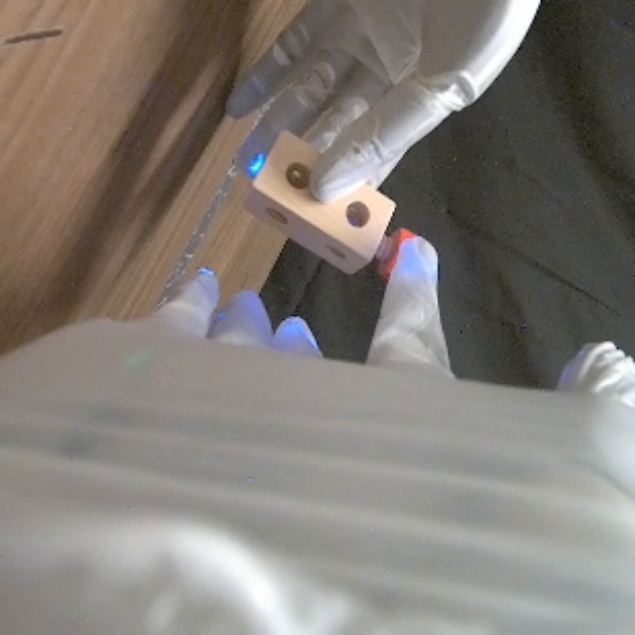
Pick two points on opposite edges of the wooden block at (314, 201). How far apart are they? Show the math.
Real size ~ 6.1 cm
Opposite edges: (263, 168), (378, 243)
Size in pixels = sqrt((378 - 263)**2 + (243 - 168)**2) = 137 px
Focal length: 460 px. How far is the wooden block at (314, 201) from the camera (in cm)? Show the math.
Depth = focal length * real size / size in pixels = 460 * 6.1 / 137 = 20.5 cm
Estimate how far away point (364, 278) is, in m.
0.615
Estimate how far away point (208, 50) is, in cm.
25.1
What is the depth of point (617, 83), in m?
0.720
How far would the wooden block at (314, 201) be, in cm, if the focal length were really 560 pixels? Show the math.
Depth = focal length * real size / size in pixels = 560 * 6.1 / 137 = 24.9 cm
